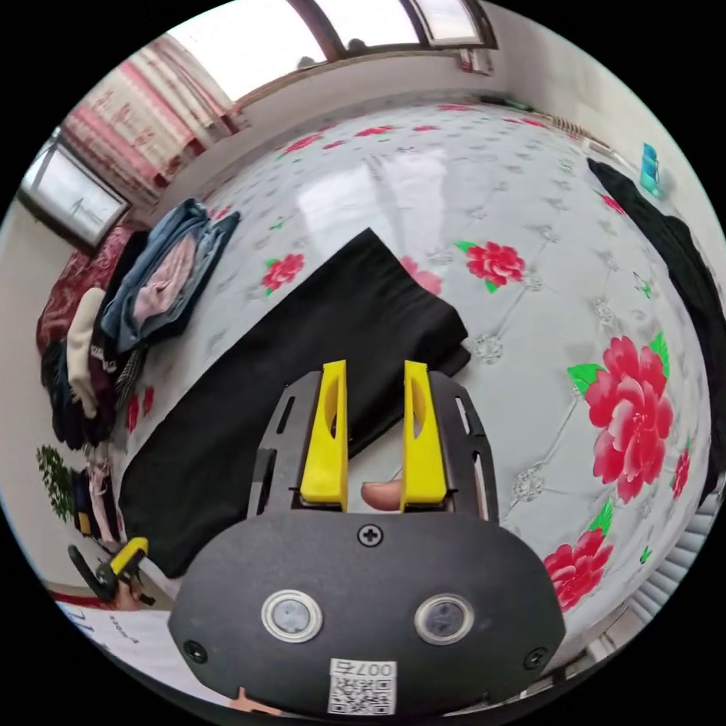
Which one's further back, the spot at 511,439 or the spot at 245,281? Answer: The spot at 245,281
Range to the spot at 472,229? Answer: 25.7 cm
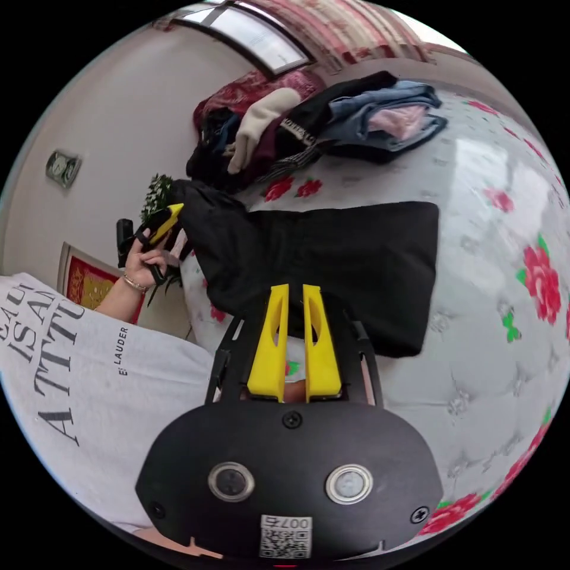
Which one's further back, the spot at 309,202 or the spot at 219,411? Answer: The spot at 309,202
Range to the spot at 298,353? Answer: 25.5 cm
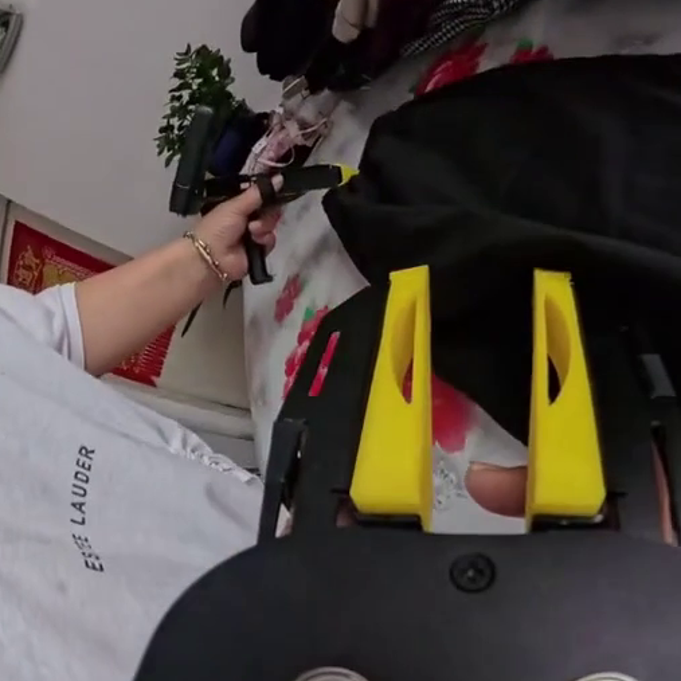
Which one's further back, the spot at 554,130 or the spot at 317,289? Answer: The spot at 317,289
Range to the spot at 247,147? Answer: 82.7 cm
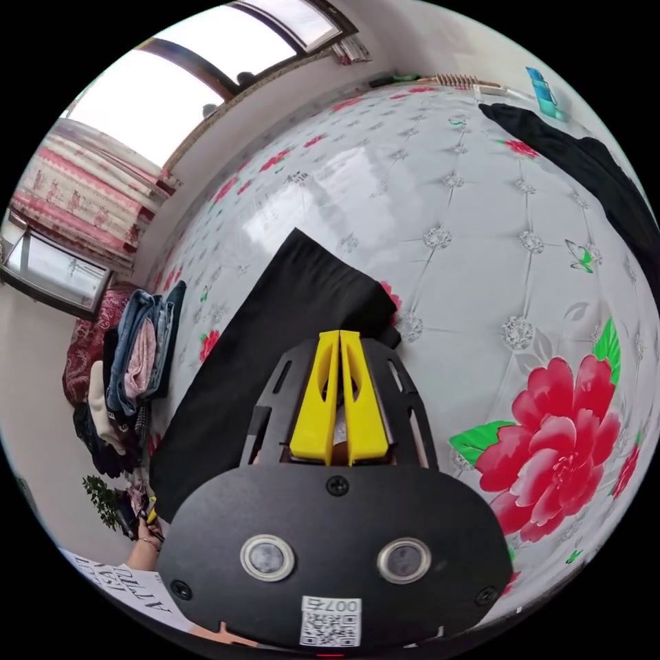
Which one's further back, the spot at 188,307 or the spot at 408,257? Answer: The spot at 188,307
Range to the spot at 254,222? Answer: 41.5 cm
